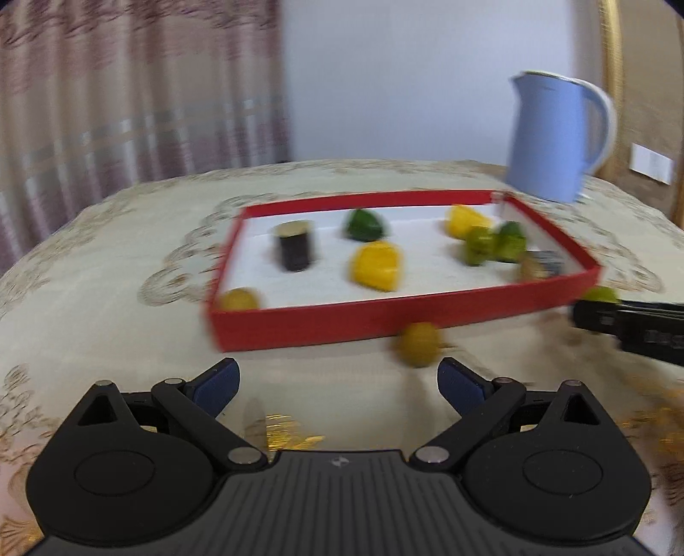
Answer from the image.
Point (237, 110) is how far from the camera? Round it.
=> 1.07m.
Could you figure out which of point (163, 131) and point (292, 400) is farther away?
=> Point (163, 131).
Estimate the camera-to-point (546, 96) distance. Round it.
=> 0.38m.
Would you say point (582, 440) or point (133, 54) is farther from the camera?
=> Point (133, 54).
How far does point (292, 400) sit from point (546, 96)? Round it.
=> 0.57m.
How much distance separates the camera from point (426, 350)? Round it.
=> 0.17m.
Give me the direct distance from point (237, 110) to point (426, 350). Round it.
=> 1.23m.
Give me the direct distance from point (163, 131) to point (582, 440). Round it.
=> 1.13m.
